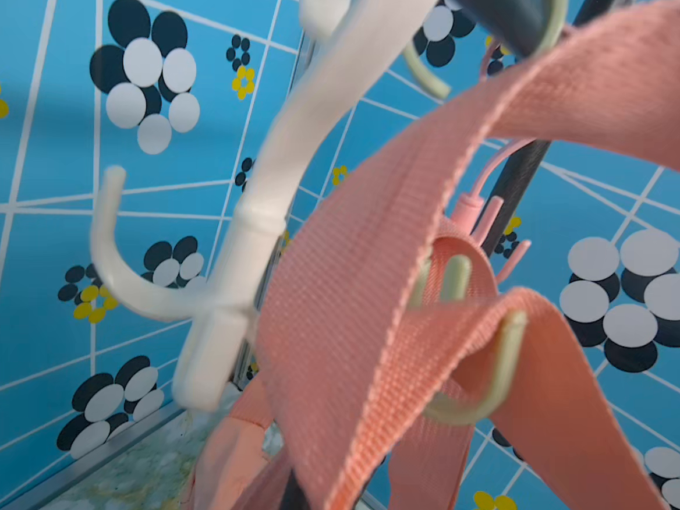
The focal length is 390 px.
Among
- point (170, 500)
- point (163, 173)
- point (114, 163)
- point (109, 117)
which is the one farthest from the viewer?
point (170, 500)

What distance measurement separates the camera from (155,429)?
0.58 metres

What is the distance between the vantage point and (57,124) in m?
0.33

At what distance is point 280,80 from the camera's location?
541 millimetres

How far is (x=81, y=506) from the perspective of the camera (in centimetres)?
45.6

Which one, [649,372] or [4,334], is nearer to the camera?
[4,334]

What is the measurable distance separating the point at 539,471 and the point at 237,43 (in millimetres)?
479

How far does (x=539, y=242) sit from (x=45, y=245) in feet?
1.79

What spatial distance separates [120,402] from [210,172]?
0.35 meters

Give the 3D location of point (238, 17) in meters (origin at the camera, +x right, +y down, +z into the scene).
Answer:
(-0.117, -0.252, 0.439)

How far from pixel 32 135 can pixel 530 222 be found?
0.53 meters

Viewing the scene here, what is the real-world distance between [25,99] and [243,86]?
24.4cm

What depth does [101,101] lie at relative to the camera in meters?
0.35

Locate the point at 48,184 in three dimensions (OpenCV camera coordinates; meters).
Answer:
(-0.272, -0.062, 0.342)

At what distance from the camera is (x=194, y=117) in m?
0.45

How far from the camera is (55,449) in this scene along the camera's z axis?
479mm

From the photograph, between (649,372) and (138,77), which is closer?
(138,77)

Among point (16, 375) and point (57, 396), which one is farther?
point (57, 396)

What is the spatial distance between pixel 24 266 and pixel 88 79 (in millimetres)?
179

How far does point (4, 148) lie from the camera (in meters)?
0.30

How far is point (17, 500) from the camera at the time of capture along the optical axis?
0.45 meters

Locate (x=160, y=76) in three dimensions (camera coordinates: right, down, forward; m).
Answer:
(-0.186, -0.173, 0.392)

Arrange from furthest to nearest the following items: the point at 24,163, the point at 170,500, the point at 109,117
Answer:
the point at 170,500, the point at 109,117, the point at 24,163
